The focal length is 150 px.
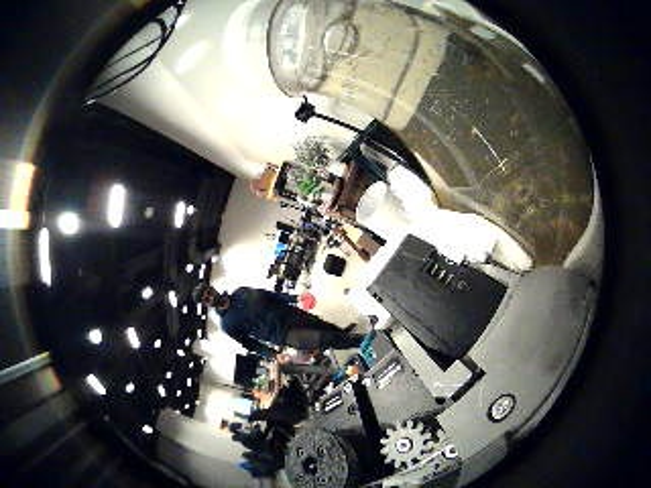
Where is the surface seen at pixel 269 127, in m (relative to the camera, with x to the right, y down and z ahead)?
(-0.411, -0.872, 0.988)

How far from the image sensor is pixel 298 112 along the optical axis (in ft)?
1.866

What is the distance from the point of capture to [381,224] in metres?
0.830

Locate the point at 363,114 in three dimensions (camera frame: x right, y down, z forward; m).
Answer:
(0.193, -0.609, 0.608)

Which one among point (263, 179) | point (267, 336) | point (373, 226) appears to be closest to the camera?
point (373, 226)

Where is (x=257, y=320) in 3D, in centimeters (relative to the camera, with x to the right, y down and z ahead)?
(-55.0, 66.5, 115.5)

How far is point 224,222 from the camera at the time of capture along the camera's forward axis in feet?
15.460

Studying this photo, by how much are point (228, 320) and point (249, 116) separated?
160.0 centimetres

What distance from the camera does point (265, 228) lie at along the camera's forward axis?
16.105 ft

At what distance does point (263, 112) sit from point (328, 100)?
0.512 metres

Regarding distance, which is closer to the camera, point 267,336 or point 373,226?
point 373,226

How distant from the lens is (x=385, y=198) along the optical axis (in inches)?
30.22

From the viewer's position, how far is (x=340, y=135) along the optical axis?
2.810 feet

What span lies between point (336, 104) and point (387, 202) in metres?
0.560

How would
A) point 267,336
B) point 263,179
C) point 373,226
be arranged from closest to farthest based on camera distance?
point 373,226
point 267,336
point 263,179

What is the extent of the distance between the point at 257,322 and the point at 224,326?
0.293 m

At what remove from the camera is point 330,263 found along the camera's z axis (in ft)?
8.005

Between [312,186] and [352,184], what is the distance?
0.290m

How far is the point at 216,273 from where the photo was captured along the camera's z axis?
502.3cm

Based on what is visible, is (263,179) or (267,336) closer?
(267,336)

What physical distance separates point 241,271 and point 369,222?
5.438m

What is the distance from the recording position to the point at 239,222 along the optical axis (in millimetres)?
4768
